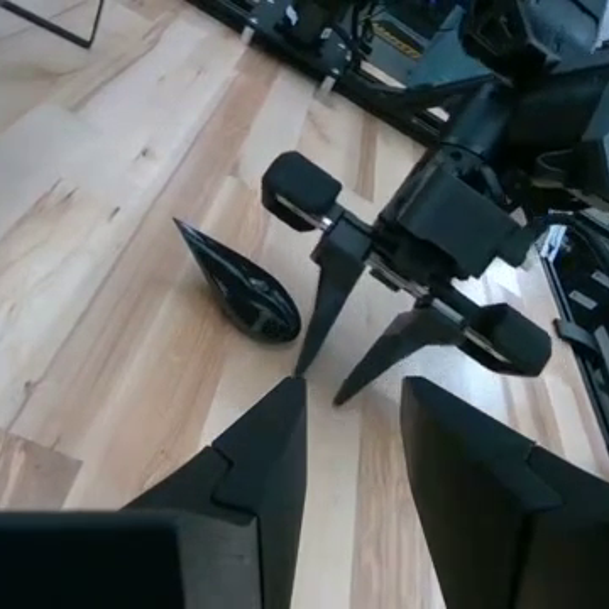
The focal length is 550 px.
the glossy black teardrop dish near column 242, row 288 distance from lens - 31.9 cm
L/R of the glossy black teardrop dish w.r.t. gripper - left
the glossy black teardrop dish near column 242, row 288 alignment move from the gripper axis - left 4.9 cm / down 4.2 cm
